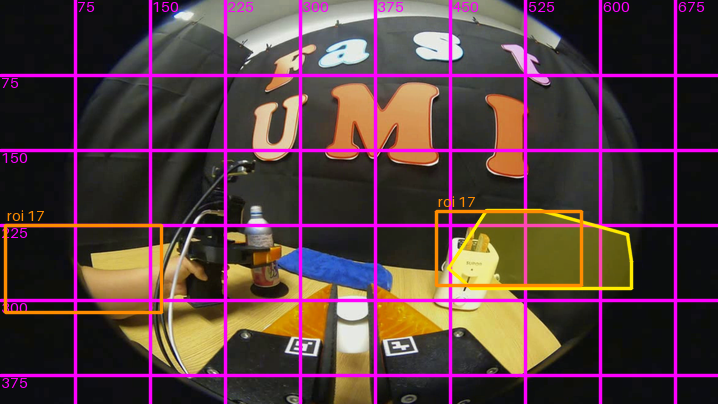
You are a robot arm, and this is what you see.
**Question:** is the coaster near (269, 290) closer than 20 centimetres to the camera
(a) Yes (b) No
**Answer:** b

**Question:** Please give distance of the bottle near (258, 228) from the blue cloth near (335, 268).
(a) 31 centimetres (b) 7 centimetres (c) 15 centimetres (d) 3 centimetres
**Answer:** a

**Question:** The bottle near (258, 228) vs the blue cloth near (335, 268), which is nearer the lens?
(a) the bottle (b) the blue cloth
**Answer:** a

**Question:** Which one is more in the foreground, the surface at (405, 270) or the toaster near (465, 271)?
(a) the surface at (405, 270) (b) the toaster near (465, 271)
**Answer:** b

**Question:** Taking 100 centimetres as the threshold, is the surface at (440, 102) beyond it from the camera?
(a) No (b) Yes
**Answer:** a

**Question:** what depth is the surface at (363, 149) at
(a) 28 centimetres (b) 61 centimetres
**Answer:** b

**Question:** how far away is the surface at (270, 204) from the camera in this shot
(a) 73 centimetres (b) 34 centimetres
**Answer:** a

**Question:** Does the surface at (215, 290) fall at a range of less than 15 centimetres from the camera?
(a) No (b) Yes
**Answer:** a

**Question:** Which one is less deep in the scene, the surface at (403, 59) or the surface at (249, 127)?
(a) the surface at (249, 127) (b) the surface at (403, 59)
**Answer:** b

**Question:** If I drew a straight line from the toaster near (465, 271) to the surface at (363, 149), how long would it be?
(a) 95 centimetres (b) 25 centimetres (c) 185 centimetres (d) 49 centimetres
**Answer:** d

